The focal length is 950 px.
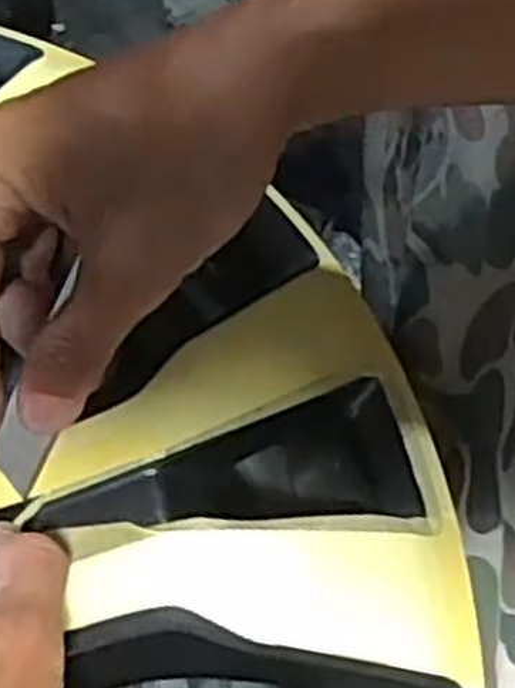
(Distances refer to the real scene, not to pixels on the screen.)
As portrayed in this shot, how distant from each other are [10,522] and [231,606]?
7.4cm

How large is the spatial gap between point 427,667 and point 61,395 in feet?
0.437

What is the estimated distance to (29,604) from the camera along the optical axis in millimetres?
258

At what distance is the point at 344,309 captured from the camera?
34.7 cm

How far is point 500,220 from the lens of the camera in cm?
37.3

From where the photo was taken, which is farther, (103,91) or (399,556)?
(399,556)

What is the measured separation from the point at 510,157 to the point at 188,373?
0.154 m

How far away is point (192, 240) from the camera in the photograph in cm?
26.6

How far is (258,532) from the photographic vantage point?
304mm

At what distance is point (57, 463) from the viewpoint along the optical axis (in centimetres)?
31.4

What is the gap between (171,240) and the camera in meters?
0.263

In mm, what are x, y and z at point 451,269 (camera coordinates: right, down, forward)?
(77, -30, 375)

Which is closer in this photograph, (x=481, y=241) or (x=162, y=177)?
(x=162, y=177)

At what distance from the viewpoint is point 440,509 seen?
32.4 centimetres

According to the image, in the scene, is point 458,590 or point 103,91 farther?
point 458,590

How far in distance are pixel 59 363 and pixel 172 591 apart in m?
0.074

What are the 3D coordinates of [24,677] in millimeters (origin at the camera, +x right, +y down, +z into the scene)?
(-53, 75, 238)

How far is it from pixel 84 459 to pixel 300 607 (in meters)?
0.080

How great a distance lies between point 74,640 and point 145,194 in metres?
0.133

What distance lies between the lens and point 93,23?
0.870m

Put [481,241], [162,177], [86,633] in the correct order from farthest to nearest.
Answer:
[481,241]
[86,633]
[162,177]

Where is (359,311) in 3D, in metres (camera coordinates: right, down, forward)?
(0.037, -0.013, 0.349)

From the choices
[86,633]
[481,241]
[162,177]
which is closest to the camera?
[162,177]
